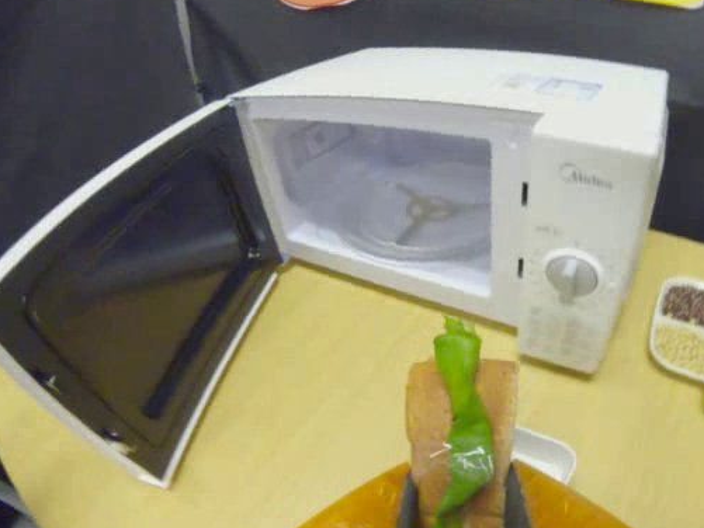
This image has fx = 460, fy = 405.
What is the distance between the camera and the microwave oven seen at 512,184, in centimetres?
33cm
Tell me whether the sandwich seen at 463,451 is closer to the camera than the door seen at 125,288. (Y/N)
Y
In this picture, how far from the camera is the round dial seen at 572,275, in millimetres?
292mm
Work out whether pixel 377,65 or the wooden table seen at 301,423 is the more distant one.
pixel 377,65
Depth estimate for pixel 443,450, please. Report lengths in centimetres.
12cm
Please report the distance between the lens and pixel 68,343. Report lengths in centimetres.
28cm
